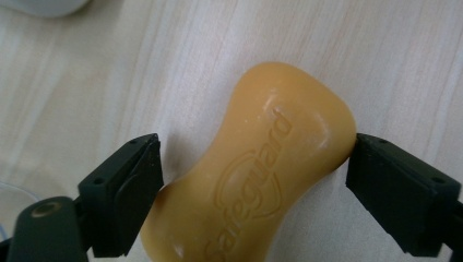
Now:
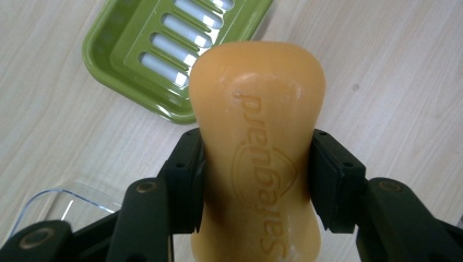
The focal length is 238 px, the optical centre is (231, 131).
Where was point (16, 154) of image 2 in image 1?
out of view
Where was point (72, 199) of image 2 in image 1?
out of view
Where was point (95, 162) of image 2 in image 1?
out of view
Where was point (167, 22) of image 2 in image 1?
out of view
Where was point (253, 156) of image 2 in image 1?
moved
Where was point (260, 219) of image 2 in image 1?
moved
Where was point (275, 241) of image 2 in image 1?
moved
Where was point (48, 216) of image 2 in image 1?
out of view
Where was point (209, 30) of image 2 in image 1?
out of view
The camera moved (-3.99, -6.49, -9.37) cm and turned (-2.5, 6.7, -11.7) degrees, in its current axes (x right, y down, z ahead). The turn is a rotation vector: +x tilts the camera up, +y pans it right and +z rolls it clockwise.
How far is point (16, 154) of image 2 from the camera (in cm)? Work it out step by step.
Match in image 1: out of view, so can't triangulate
Depth by eye ≈ 18.4 cm
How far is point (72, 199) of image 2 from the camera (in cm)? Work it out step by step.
Match in image 1: out of view, so can't triangulate
Depth by eye ≈ 18.8 cm
